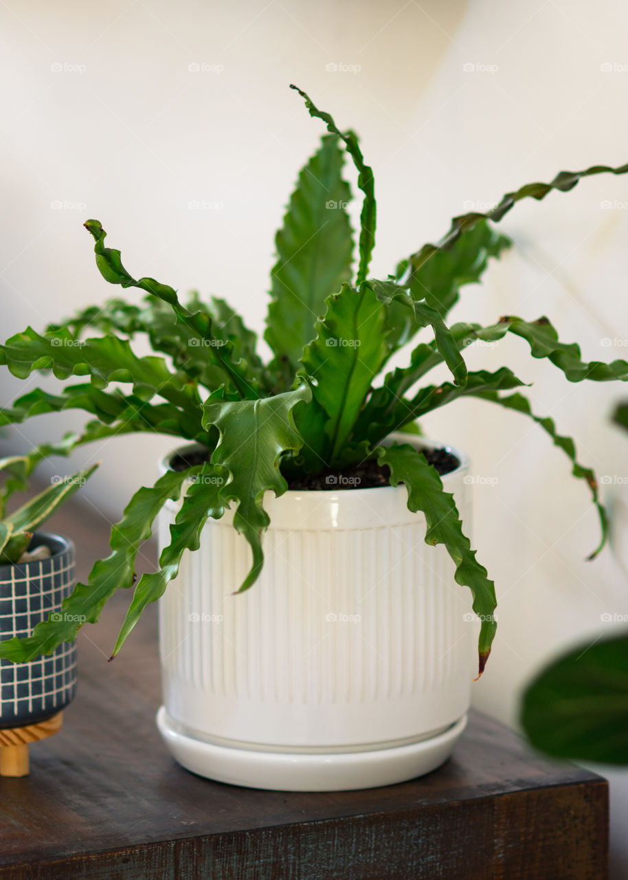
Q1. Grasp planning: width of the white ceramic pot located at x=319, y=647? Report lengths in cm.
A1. 17.2 cm.

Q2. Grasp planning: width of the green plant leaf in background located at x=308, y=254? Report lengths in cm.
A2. 3.9 cm.

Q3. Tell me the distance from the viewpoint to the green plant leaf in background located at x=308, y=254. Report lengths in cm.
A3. 71.6 cm.

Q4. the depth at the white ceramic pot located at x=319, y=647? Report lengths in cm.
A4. 62.7 cm.

